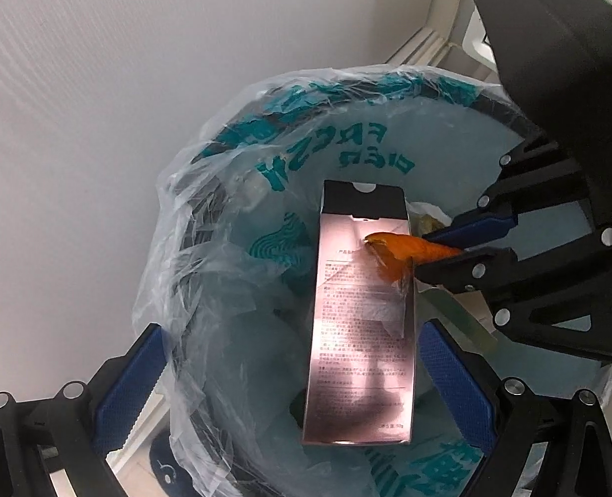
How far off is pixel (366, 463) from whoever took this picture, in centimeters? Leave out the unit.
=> 14.5
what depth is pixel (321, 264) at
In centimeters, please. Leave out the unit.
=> 18.3
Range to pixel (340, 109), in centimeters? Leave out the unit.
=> 15.1
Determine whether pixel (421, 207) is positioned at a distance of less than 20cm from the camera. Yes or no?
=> no
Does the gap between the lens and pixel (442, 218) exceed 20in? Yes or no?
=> no
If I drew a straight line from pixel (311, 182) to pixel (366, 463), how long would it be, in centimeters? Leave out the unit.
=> 17.7
